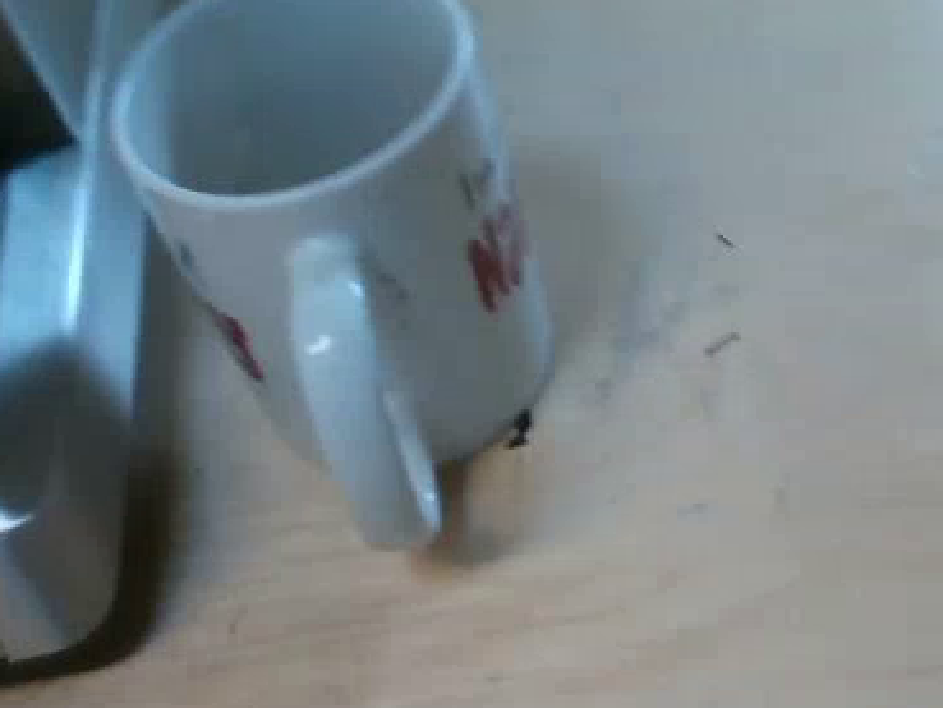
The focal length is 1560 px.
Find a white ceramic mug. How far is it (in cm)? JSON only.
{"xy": [333, 195], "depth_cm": 31.8}
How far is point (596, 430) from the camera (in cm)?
38.9
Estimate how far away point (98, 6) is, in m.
0.445
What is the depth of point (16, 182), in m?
0.402
